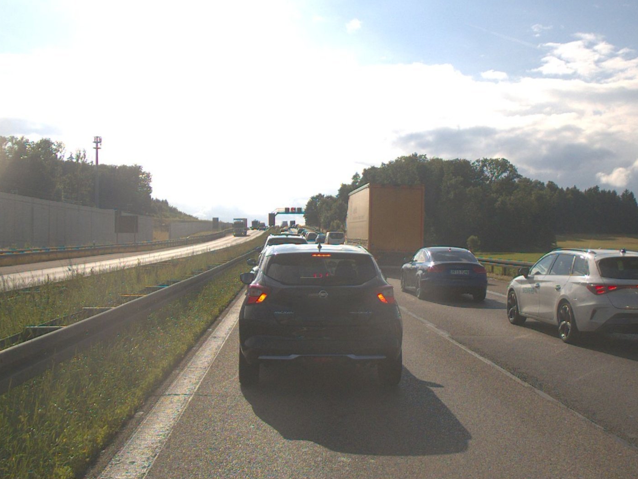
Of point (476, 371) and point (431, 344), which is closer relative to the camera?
point (476, 371)

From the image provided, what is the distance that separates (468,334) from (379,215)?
21.5 m

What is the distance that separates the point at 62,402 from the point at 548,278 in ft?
30.5

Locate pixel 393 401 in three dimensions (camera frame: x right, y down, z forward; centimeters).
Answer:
(73, 151, 721)

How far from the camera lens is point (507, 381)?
8094 millimetres

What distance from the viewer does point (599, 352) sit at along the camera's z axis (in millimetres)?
10504

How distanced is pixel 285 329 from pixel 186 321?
481 cm

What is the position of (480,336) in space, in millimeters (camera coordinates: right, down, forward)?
(2619, 1499, 11950)

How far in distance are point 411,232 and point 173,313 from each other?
22.5m

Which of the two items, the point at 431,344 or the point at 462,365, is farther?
the point at 431,344

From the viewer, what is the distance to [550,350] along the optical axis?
10552 millimetres

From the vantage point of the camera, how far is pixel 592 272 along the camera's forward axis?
36.4 feet

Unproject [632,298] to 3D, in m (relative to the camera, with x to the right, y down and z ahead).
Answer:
(4.58, 0.81, 10.74)

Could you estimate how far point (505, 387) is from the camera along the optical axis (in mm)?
7812

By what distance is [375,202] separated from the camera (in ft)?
110

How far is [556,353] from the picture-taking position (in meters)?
10.2

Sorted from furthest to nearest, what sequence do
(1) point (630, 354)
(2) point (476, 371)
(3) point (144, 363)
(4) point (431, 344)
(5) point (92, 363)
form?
1. (4) point (431, 344)
2. (1) point (630, 354)
3. (2) point (476, 371)
4. (3) point (144, 363)
5. (5) point (92, 363)

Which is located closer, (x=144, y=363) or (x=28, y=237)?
(x=144, y=363)

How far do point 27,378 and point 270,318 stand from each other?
2.63m

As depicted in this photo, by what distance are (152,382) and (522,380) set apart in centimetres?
404

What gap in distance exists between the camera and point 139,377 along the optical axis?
25.8 ft

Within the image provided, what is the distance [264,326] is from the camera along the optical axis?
7.57 m

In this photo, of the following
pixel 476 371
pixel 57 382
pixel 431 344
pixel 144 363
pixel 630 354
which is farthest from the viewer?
pixel 431 344
